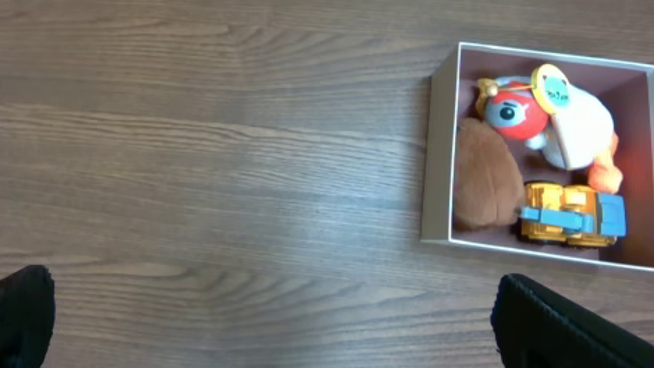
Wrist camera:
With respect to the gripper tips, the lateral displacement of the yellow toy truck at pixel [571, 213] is 26 centimetres right.
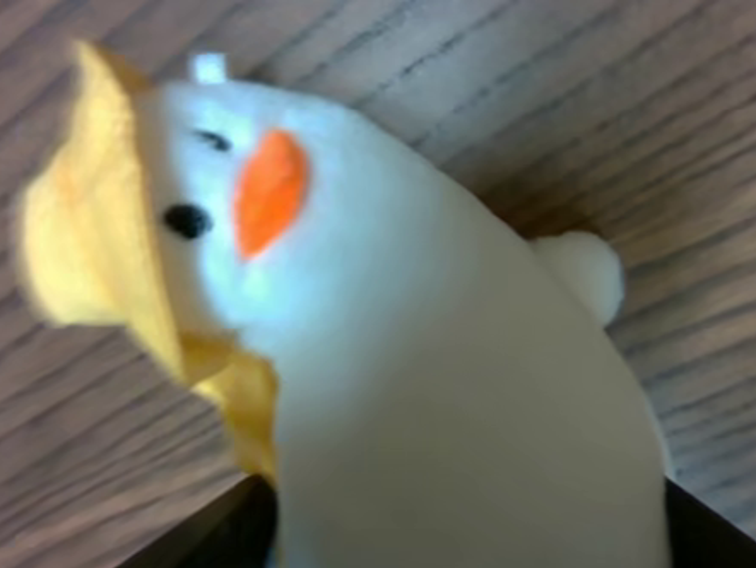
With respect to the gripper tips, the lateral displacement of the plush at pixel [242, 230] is 3 centimetres left.
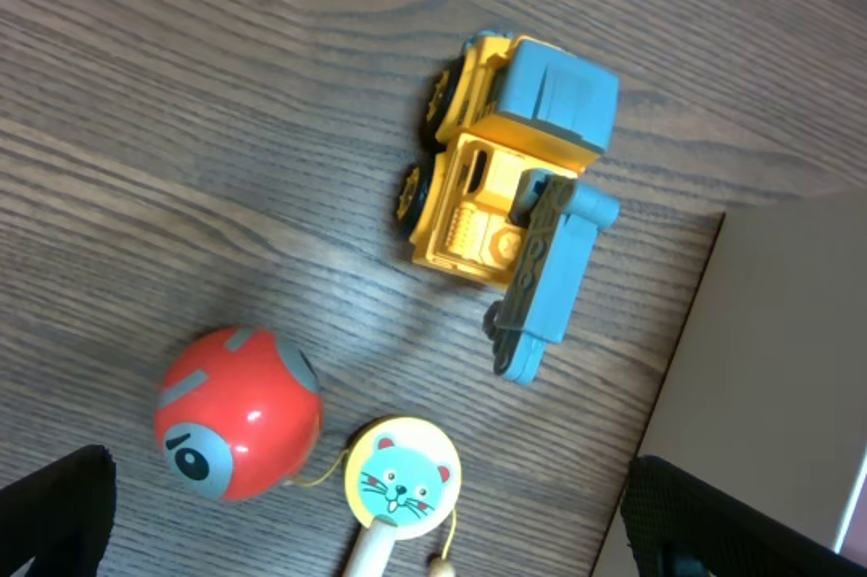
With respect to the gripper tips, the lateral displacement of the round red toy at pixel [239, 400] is 4 centimetres left.
